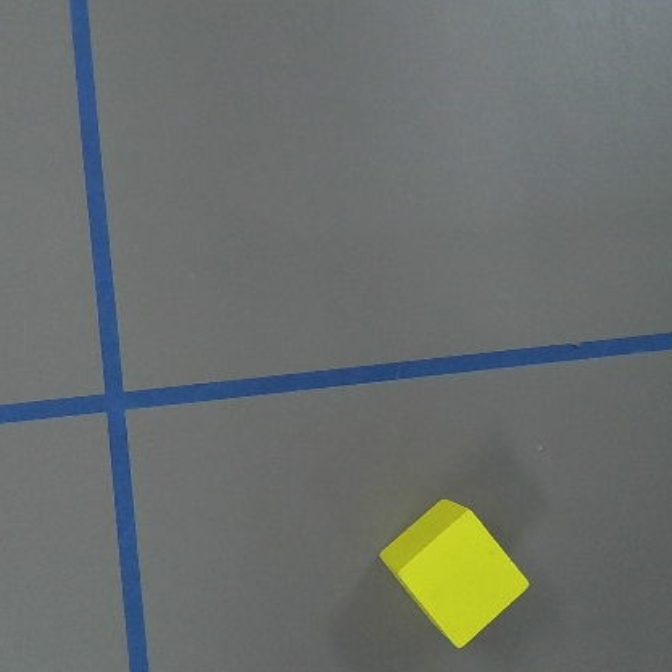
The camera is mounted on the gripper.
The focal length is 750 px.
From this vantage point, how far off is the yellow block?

about 0.375 metres

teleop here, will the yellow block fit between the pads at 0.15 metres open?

yep

